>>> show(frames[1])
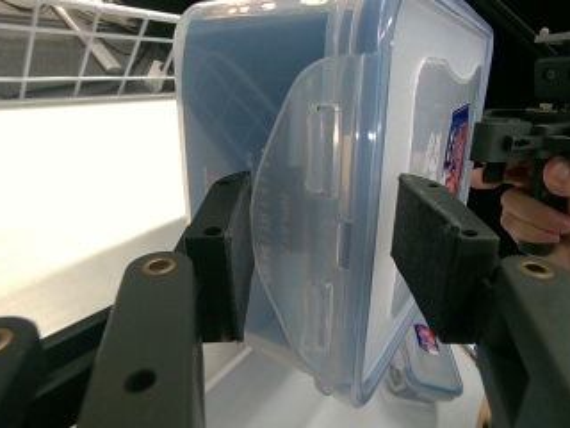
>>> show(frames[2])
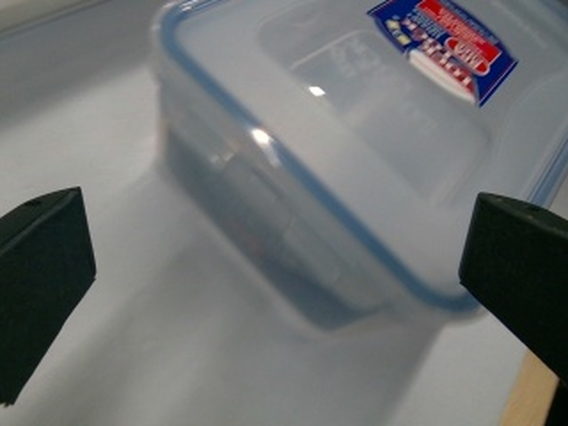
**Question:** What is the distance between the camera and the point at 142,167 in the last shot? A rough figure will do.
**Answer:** approx. 6 in

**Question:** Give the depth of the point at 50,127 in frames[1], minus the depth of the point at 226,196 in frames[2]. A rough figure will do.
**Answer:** 11 in

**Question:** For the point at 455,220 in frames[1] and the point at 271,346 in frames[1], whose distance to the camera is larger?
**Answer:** the point at 271,346 in frames[1]

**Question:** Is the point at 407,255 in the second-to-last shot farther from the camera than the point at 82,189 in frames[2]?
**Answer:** no

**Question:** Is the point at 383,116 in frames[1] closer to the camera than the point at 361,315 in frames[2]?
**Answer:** yes

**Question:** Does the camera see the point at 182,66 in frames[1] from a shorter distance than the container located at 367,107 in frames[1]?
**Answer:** no

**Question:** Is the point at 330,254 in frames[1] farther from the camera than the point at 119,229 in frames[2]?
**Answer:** no

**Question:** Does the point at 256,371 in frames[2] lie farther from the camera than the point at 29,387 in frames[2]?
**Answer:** yes

